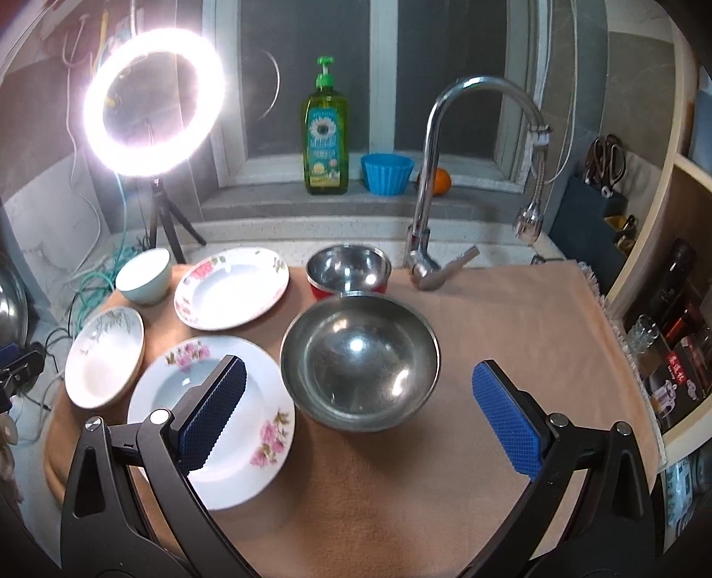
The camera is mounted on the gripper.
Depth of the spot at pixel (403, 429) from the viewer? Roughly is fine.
24 centimeters.
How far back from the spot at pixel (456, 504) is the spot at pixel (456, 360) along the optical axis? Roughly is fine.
12 centimeters.
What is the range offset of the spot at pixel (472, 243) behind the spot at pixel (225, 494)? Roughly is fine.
39 centimeters.
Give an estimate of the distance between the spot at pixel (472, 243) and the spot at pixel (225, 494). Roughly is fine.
59 centimeters.
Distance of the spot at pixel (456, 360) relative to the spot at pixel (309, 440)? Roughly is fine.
18 centimeters.
